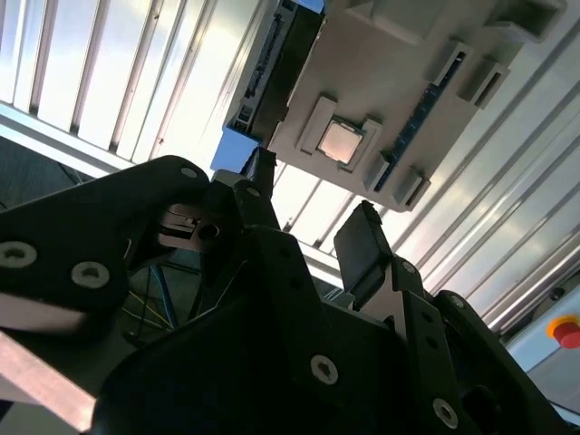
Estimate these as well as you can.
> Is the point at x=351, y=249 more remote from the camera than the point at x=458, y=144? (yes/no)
No.
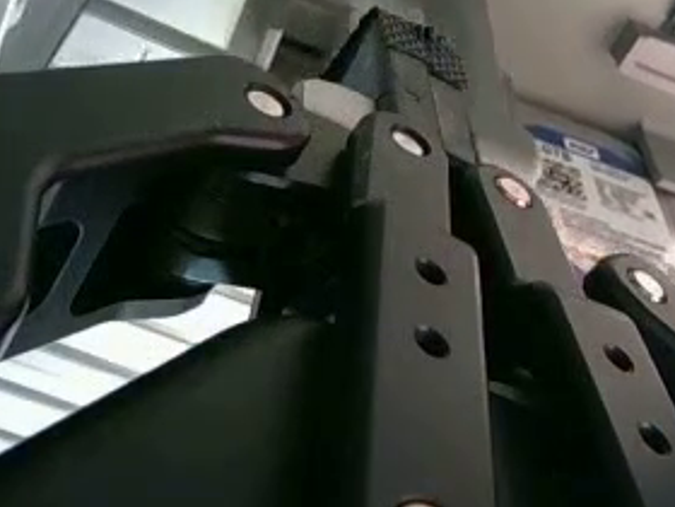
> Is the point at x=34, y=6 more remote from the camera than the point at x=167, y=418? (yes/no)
Yes.
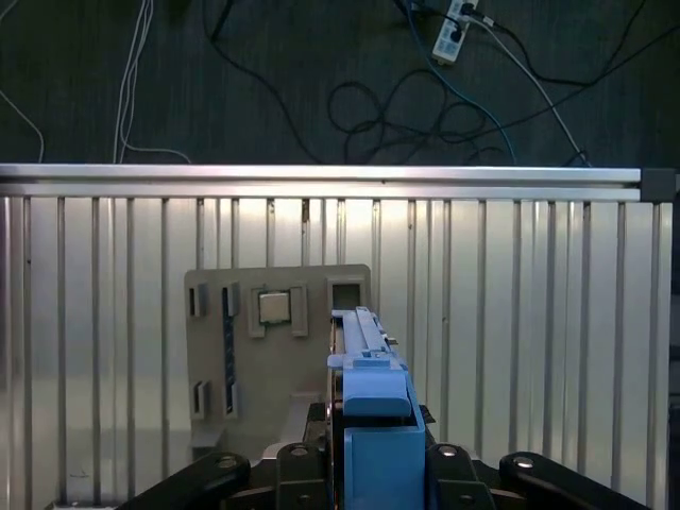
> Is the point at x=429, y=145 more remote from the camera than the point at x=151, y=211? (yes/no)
Yes.
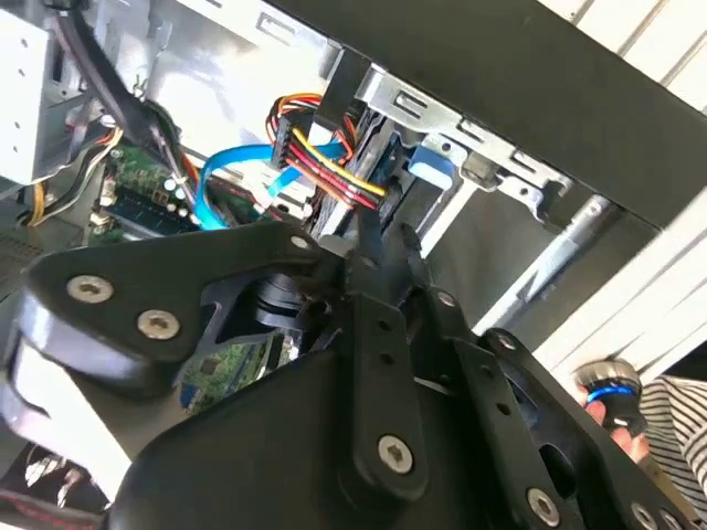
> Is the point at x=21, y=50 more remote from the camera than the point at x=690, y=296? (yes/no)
No.
